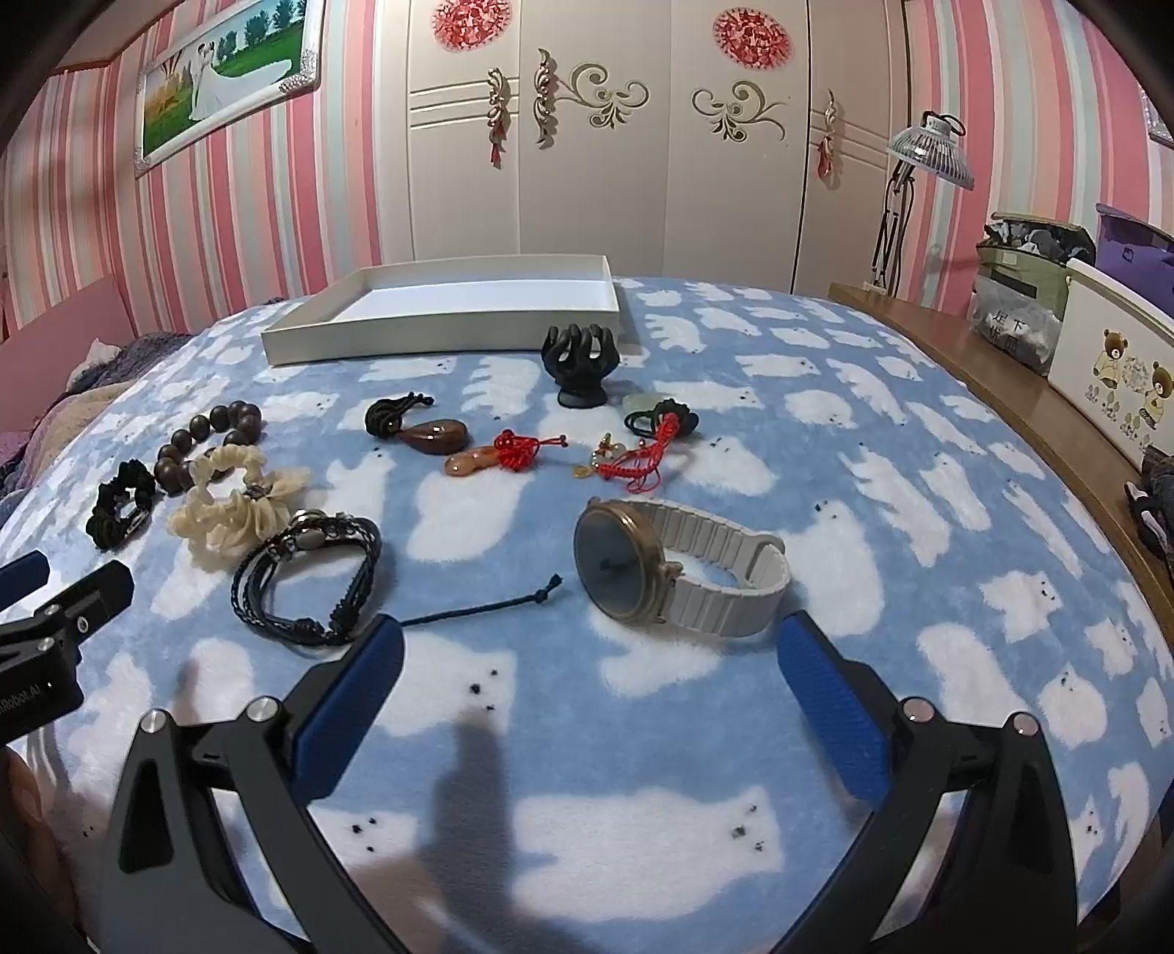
Question: Which of the brown pendant @ column 446, row 435 and the black hand-shaped stand @ column 569, row 359 is at the greater distance from the camera?
Answer: black hand-shaped stand

Question: What's the camera depth reading for the white-strap watch in inches?
Answer: 5.8

Question: Figure out whether the white wardrobe or the wooden ledge is nearer the camera.
Answer: wooden ledge

Question: How wide is the black hand-shaped stand @ column 569, row 359 from the gripper's point of view in inches?
Answer: 1.8

